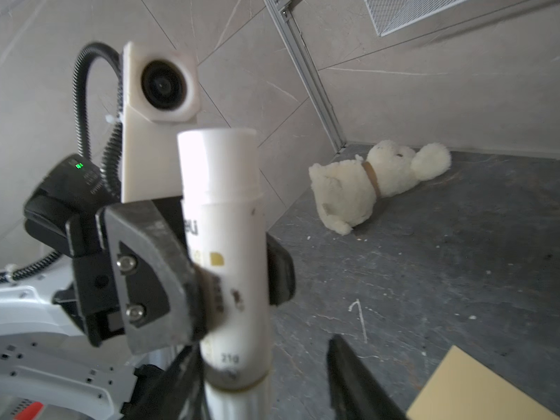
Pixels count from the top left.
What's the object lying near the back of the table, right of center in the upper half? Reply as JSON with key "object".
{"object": "cream plush toy"}
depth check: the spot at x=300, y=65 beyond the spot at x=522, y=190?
Yep.
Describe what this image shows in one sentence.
A robot gripper with a camera mounted on it holds a white cylindrical tube over a dark grey work surface, with a cream plush toy lying near the wall and a tan flat item at the lower right.
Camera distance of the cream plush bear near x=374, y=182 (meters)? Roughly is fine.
0.50 metres.
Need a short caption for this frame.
Robot gripper holding a white tube
